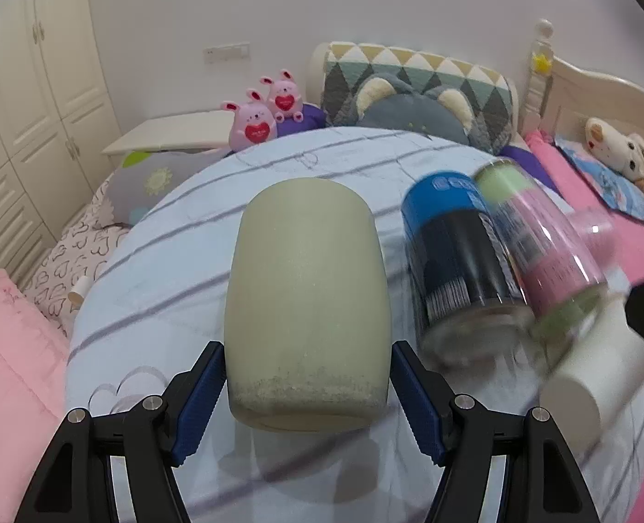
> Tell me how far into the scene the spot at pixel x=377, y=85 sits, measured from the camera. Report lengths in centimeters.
73.0 cm
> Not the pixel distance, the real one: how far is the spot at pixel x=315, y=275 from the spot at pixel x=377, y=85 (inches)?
33.3 in
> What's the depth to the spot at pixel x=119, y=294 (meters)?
0.174 m
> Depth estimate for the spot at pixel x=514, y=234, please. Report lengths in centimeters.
15.7 cm
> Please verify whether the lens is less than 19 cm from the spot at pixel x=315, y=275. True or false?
True
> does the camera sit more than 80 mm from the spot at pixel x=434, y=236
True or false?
True
